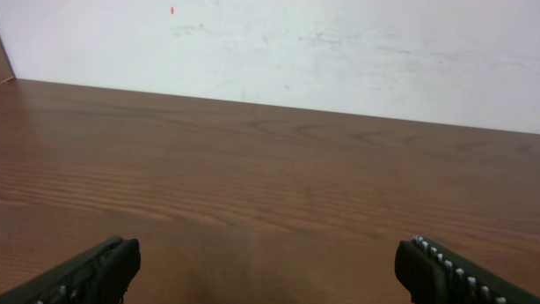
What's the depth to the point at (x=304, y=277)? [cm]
27.2 centimeters.
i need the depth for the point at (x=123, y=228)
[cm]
29.9 centimeters.
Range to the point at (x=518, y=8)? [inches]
19.5 inches.
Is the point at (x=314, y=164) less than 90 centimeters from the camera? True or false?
True.
